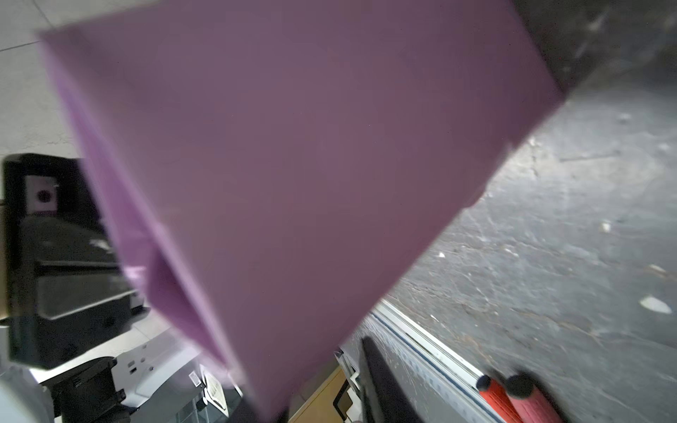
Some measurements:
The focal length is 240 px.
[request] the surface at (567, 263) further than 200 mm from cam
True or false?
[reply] False
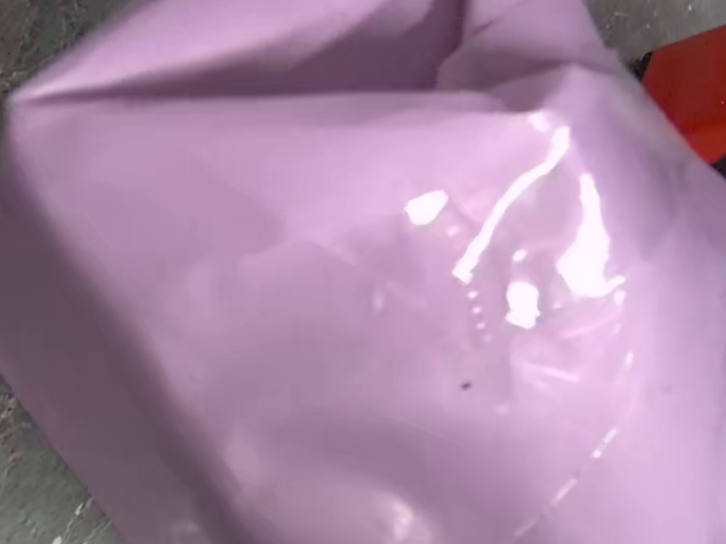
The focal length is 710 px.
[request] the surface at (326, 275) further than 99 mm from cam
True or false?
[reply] False
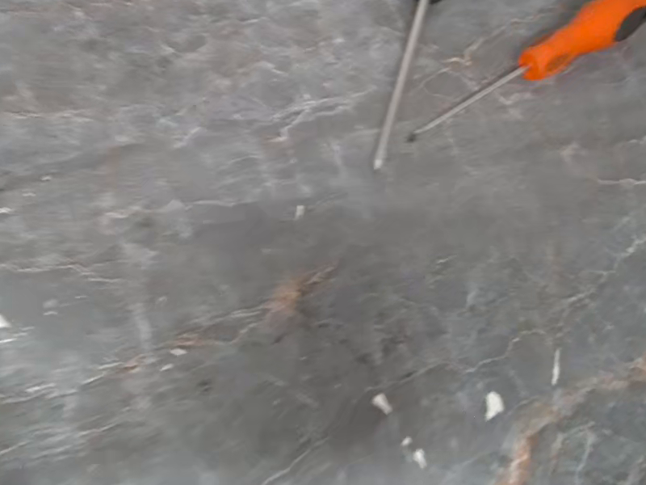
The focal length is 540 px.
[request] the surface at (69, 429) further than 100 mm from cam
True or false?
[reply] True
